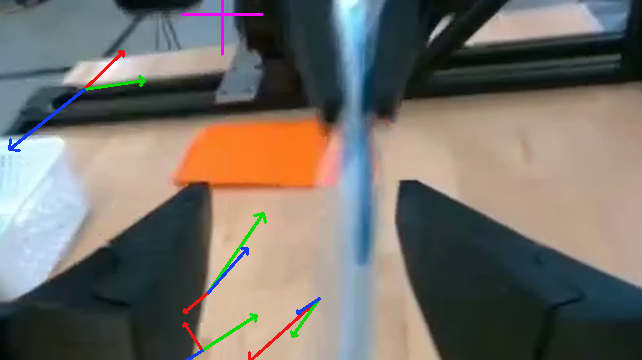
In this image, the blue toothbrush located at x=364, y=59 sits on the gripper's right.
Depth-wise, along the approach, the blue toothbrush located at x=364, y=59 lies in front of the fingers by 0.7 cm.
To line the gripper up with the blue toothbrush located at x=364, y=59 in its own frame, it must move 2.9 cm up.
